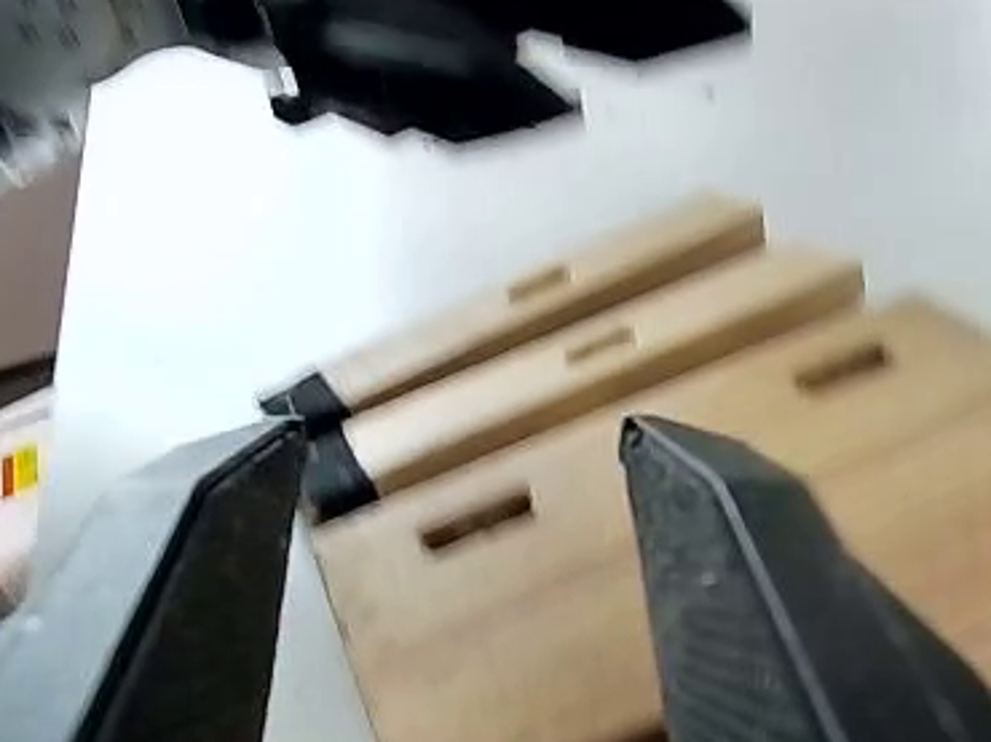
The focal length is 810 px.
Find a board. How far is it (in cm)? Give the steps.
Pixel: (697, 237)
Edges: (273, 414), (759, 209)
Apparent span = sqrt((759 - 273)^2 + (414 - 209)^2) = 527 px
Real span: about 21.6 cm
Depth = focal length * real span / apparent span = 810 * 21.6 / 527 = 33.2 cm
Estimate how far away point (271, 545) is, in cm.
8.8
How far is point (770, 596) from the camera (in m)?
0.063
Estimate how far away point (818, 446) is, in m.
0.228
